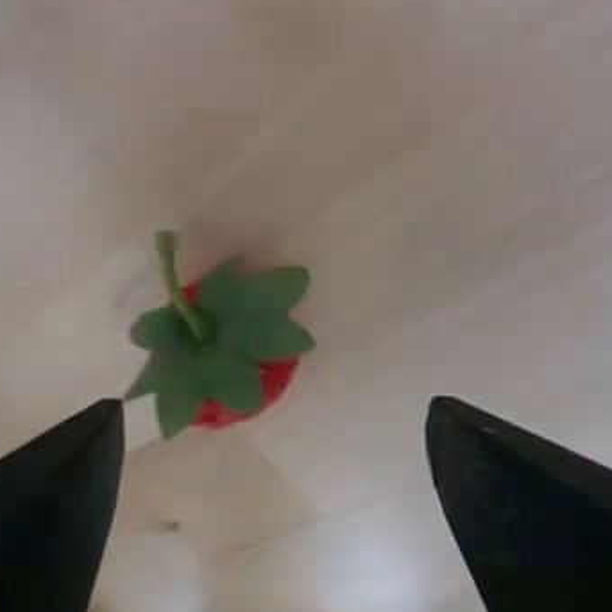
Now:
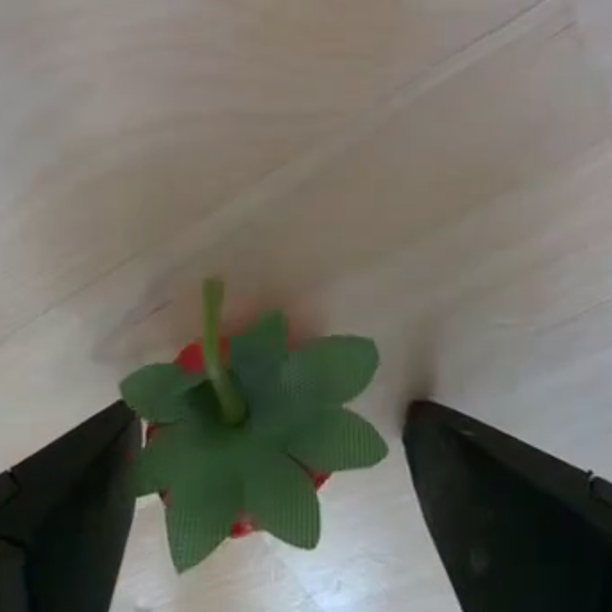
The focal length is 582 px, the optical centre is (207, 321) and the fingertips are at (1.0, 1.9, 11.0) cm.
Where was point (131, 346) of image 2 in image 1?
[143, 296]
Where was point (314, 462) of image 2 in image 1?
[263, 358]
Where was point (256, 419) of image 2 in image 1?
[221, 336]
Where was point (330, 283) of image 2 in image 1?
[291, 227]
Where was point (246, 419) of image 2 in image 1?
[213, 336]
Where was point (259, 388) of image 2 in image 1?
[222, 314]
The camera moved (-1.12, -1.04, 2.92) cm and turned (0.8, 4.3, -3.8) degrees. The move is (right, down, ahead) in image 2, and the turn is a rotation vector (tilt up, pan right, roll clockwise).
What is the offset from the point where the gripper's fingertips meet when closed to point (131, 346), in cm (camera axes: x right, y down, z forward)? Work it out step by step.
Same point in image 1: (143, 296)
Lens distortion: small
Corrected for the turn = (143, 296) rotated by (-0.8, -4.3, 3.8) degrees = (100, 298)
Shift in y = 298 − 346 = -48 px
Pixels from centre = 298 − 321 = -23 px
Depth = (focal length × move down − pixels from centre × move ahead) / shift = (582 × (-1.04) − (-23) × 2.92) / (-48) = (-605.28 − (-67.16)) / (-48) = -538.12 / (-48) = 11.2 cm
Right of the camera = (x − centre x) × depth / focal length = (131 − 207) × 11.2 / 582 = -1.5 cm
Down from the camera = (y − centre y) × depth / focal length = (346 − 321) × 11.2 / 582 = 0.5 cm
From the fingertips = (right, down, depth) − fingertips = (-1.5, 0.5, 11.2) − (1.0, 1.9, 11.0) = (-2.5, -1.4, 0.2) cm
If I closed now, would that point be between the fingertips? maybe
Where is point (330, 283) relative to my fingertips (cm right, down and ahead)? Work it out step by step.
Same point in image 1: (291, 227)
Lens distortion: small
Corrected for the turn = (291, 227) rotated by (-0.8, -4.3, 3.8) degrees = (252, 240)
Shift in x = 252 − 330 = -78 px
Pixels from centre = 252 − 207 = 45 px
Depth = (focal length × move right − pixels from centre × move ahead) / shift = (582 × (-1.12) − 45 × 2.92) / (-78) = (-651.84 − 131.4) / (-78) = -783.24 / (-78) = 10.0 cm
Right of the camera = (x − centre x) × depth / focal length = (330 − 207) × 10.0 / 582 = 2.1 cm
Down from the camera = (y − centre y) × depth / focal length = (283 − 321) × 10.0 / 582 = -0.7 cm
From the fingertips = (right, down, depth) − fingertips = (2.1, -0.7, 10.0) − (1.0, 1.9, 11.0) = (1.1, -2.6, -1.0) cm
If I closed now, would that point be between the fingertips? no
